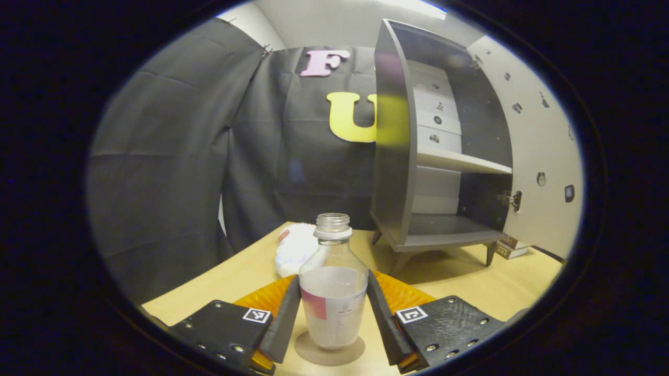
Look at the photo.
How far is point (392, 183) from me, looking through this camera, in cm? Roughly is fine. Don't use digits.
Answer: Thirty-seven centimetres.
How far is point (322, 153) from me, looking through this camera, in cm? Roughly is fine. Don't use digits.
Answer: Seventy-four centimetres.
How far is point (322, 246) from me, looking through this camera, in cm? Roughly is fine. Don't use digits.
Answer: Thirteen centimetres.
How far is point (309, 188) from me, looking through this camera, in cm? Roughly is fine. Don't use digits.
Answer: Seventy-six centimetres.
